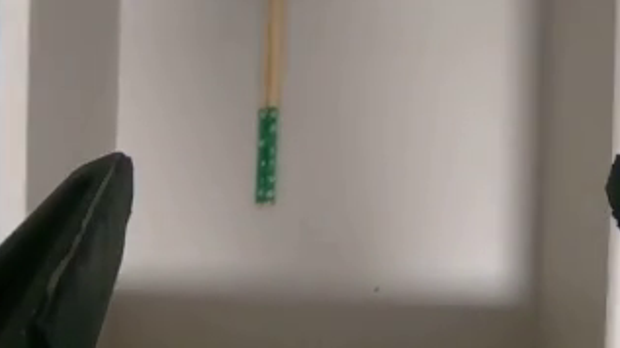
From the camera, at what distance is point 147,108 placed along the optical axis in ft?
1.614

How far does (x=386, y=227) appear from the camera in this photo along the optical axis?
0.490 meters

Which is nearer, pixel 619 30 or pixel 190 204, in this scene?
pixel 619 30

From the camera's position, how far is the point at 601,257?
351 mm

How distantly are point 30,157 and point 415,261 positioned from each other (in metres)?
0.278

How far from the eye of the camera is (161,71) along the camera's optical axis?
0.493m

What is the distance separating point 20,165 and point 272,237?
0.646ft

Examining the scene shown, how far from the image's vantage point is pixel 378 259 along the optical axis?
1.601ft

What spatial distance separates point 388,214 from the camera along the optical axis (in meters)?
0.491

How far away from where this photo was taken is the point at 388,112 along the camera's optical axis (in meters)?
0.494

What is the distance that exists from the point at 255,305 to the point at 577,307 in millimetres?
232

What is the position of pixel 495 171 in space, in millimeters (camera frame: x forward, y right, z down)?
(489, 143, -2)

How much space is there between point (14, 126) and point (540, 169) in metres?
0.350

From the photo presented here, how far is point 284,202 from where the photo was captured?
19.52 inches

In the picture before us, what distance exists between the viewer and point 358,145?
49.5 cm

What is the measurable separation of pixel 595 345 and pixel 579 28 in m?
0.192

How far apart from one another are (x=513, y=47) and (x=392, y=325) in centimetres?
23.1

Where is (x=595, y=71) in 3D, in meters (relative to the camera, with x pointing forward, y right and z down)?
(0.368, 0.166, -0.059)

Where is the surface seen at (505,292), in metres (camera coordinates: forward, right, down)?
(0.477, 0.148, 0.090)

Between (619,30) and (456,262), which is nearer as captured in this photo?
(619,30)
